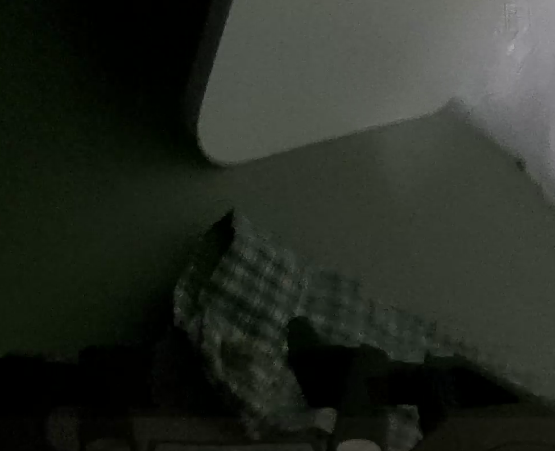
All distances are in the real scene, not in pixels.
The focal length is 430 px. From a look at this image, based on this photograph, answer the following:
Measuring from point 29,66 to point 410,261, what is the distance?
0.31 m

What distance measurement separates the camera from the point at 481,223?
392 millimetres

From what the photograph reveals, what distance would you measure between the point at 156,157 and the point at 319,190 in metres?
0.12

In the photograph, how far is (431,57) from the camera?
372mm

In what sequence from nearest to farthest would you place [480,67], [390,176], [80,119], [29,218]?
[29,218]
[80,119]
[390,176]
[480,67]

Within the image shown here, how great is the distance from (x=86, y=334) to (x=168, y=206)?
0.302ft

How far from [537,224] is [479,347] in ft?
0.83

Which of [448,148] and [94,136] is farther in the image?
[448,148]

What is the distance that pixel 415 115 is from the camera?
458 mm

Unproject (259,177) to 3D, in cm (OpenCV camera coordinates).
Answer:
(-1.2, -3.3, 28.9)

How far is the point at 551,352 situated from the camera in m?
0.33

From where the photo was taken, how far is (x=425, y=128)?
17.80 inches

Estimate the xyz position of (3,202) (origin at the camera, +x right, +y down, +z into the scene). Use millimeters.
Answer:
(-145, -12, 193)

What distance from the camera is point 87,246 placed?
20.5cm

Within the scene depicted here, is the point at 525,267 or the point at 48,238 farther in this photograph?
the point at 525,267

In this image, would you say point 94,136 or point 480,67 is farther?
point 480,67

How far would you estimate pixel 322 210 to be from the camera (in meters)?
0.30

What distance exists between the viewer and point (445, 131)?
475mm

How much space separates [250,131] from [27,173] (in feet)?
0.46

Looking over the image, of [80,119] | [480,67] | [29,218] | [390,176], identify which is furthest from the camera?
[480,67]

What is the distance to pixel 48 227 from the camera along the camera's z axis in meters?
0.20

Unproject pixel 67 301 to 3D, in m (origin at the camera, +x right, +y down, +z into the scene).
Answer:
(-0.100, 0.037, 0.184)

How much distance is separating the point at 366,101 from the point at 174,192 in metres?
0.19
